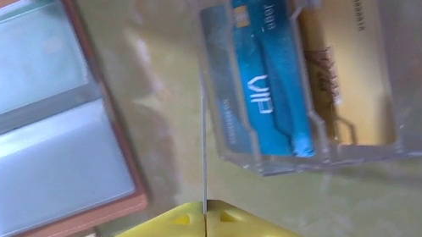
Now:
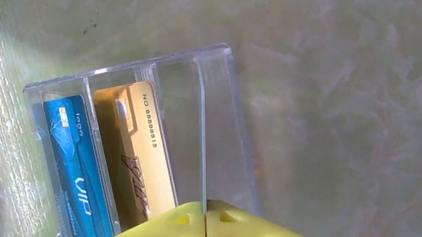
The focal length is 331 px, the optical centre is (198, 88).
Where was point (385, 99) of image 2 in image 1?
out of view
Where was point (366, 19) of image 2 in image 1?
out of view
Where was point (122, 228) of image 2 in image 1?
[324, 129]
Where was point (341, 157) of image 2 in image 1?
out of view
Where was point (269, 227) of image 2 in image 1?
on the gripper
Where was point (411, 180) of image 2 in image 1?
out of view
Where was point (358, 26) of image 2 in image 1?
out of view
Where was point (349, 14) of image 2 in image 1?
out of view
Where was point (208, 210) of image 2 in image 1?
on the gripper
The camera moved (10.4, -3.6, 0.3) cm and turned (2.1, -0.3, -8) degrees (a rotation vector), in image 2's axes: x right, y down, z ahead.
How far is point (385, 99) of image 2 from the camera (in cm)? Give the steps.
Same point in image 1: out of view, so can't triangulate
Depth ≈ 20.2 cm
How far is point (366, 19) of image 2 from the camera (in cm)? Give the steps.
Same point in image 1: out of view, so can't triangulate
Depth ≈ 19.9 cm
